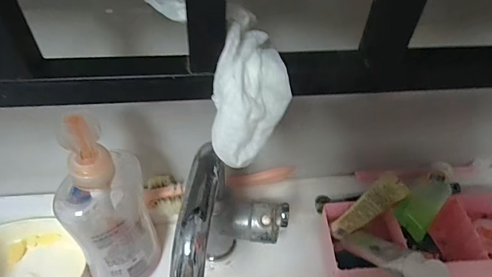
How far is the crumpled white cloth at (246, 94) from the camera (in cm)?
21.1
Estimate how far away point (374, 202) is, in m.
0.421
